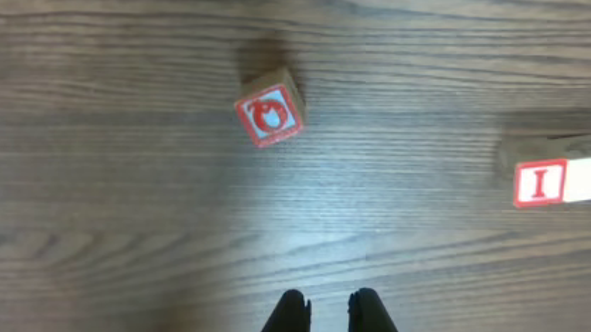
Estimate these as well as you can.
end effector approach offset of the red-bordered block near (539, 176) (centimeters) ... 16.4
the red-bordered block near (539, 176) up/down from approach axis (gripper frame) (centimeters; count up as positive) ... -5.9
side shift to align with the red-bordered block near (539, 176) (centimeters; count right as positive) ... +12.7
